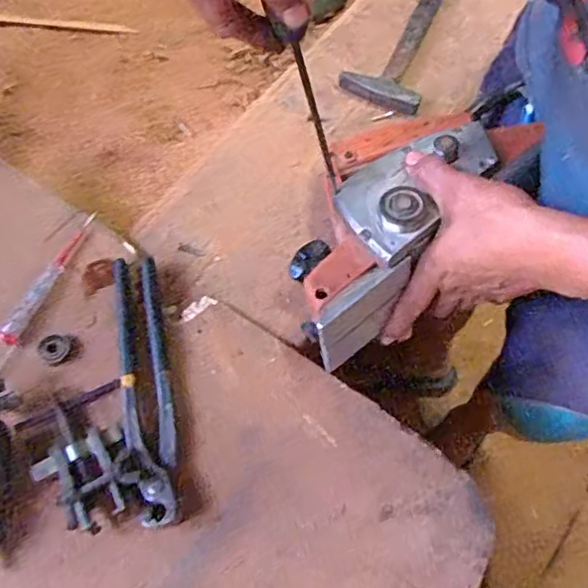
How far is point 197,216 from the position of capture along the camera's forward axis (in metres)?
0.567

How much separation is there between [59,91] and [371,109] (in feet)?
1.337

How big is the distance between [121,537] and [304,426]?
154 millimetres

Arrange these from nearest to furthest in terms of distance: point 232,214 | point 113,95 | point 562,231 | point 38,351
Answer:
point 562,231 → point 38,351 → point 232,214 → point 113,95

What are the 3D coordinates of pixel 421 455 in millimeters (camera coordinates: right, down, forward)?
(99, 125, 468)

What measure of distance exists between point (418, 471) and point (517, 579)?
0.900m

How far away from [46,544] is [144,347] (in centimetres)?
15.6

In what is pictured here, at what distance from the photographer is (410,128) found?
0.557 metres

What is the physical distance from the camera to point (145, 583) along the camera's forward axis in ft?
1.351

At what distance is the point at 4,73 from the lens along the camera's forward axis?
0.731m

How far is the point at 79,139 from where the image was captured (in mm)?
719

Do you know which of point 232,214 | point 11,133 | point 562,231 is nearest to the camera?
point 562,231

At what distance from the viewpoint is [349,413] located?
481mm

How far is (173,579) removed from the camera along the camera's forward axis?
416 mm

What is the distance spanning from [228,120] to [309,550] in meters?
0.525

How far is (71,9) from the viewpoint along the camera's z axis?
0.854m

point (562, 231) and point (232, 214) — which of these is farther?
point (232, 214)

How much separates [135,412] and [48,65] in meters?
0.536

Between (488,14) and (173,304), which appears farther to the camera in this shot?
(488,14)

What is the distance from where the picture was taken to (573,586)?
115.1 cm

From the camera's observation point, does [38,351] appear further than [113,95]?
No

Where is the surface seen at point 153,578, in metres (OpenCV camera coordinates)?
(-0.096, 0.193, 0.414)

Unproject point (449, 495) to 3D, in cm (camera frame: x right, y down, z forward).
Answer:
(11.9, 15.4, 46.3)
